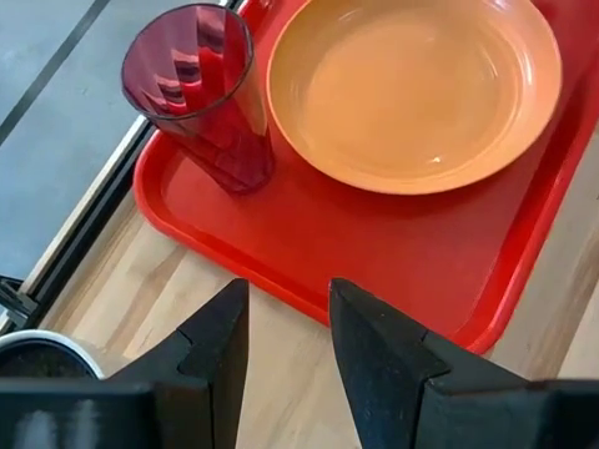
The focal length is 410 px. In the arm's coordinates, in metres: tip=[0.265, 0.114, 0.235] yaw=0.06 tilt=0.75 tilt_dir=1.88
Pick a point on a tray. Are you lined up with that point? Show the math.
Tray: at (438, 250)
Where the gripper would land if it went straight down: (337, 357)
Error right in the picture ≈ 0.090 m
Error up in the picture ≈ 0.085 m
Picture right, in the arm's axes = (cos(yaw), sin(yaw)) = (cos(0.06), sin(0.06)) = (0.998, 0.060)
Picture up, in the arm's axes = (-sin(yaw), cos(yaw)) = (-0.060, 0.998)
Move = error right × picture right + error up × picture up = 0.090 × (0.998, 0.060) + 0.085 × (-0.060, 0.998) = (0.085, 0.090) m
New position = tip + move = (0.265, 0.114) + (0.085, 0.090) = (0.350, 0.204) m
Length of the move = √(0.085² + 0.090²) = 0.124 m
Lined up (within 0.02 m)? 0.124 ≥ 0.02, so no
